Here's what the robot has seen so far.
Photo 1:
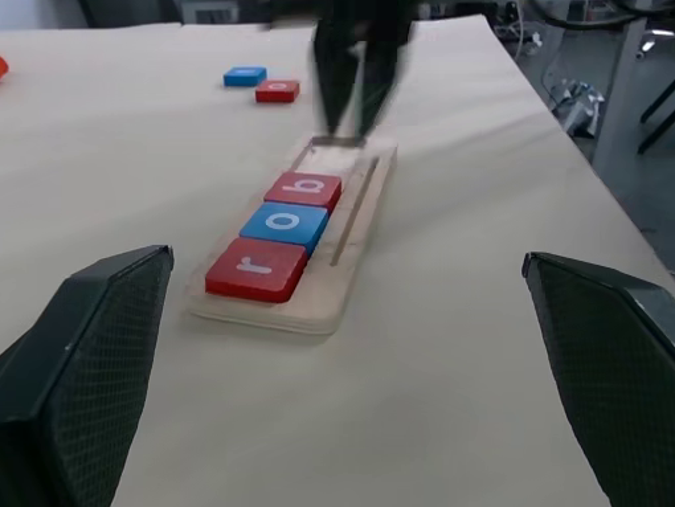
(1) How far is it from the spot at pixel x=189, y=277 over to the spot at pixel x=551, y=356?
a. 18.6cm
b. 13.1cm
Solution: b
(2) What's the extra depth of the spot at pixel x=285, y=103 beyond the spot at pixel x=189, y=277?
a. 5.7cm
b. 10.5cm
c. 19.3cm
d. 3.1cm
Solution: c
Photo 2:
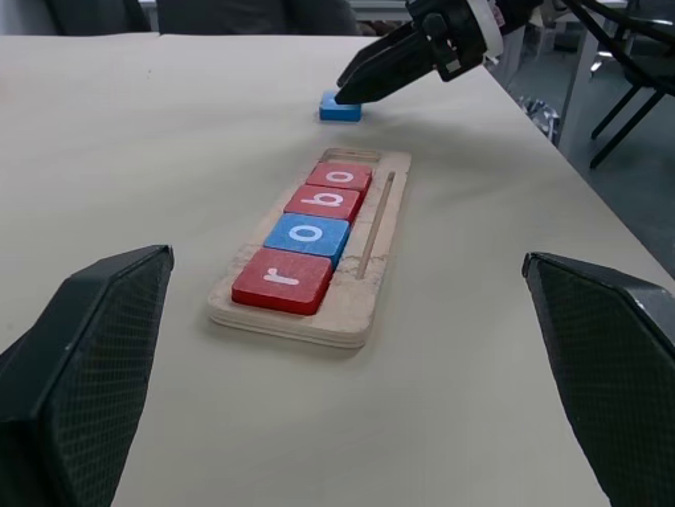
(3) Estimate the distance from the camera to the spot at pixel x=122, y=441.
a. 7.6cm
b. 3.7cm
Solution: a
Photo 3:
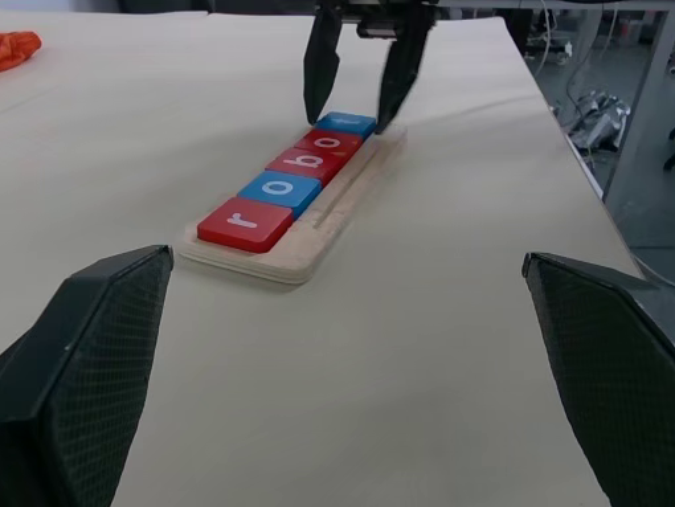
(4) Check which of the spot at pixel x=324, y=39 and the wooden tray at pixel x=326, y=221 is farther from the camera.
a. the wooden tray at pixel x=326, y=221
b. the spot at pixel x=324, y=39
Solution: b
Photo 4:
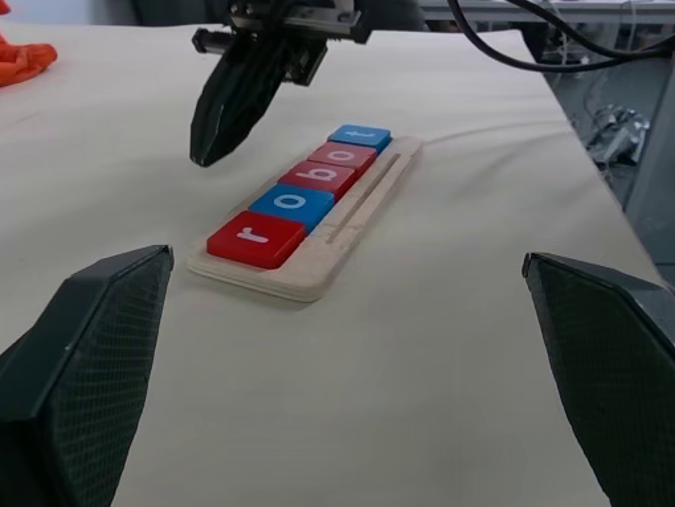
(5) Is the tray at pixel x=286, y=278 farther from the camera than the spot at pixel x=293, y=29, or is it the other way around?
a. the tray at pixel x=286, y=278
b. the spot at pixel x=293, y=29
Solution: b
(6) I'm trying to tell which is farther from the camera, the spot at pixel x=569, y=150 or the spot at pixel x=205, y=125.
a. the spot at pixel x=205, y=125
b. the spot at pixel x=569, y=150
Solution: b
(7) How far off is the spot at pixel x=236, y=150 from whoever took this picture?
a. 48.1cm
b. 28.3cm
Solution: b
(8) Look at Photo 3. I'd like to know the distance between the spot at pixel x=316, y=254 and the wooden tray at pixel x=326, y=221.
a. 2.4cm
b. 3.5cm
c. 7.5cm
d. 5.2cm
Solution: a
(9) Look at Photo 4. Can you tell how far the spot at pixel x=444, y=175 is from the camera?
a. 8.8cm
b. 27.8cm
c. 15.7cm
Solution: b
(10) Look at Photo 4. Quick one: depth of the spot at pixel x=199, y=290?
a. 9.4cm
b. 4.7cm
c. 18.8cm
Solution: c
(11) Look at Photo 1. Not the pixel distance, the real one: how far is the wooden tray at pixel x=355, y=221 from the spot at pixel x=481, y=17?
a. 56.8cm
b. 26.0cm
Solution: a
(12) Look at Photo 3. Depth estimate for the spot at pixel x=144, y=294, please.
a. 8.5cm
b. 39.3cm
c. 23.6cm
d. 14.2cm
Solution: a
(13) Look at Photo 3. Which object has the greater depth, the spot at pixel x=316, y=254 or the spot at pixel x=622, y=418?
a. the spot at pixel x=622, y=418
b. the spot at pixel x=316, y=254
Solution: b
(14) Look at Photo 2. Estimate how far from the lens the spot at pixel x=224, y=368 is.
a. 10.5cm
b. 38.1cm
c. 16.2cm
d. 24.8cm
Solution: c
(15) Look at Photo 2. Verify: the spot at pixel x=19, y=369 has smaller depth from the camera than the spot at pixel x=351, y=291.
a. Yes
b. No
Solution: a
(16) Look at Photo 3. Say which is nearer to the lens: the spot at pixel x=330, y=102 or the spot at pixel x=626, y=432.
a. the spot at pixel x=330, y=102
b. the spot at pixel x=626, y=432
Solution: b
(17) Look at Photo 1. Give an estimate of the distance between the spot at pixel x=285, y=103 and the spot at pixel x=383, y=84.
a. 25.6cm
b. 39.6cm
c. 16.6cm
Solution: c
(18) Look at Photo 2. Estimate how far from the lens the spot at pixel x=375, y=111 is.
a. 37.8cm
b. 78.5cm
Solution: a
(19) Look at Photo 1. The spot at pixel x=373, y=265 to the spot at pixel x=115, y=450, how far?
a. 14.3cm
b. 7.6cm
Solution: a
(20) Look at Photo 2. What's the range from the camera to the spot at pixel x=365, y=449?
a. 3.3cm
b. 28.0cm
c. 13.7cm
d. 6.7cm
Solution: c
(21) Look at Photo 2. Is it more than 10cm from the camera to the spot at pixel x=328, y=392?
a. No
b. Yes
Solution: b
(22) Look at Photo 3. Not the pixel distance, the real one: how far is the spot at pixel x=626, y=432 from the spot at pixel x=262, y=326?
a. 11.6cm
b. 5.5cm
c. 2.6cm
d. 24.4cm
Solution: a
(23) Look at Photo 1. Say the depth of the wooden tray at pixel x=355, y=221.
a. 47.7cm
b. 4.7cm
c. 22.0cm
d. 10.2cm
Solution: c
